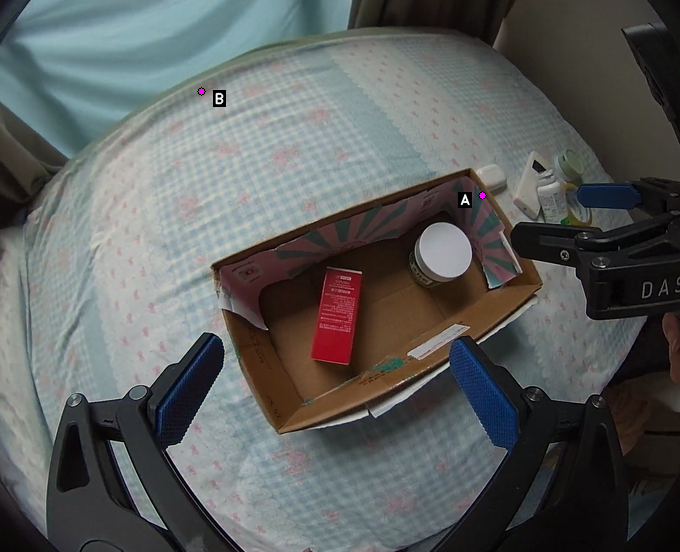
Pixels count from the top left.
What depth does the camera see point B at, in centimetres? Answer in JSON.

{"value_cm": 41.8}

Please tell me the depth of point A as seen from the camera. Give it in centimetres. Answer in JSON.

{"value_cm": 27.5}

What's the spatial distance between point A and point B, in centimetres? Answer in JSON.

{"value_cm": 57.5}

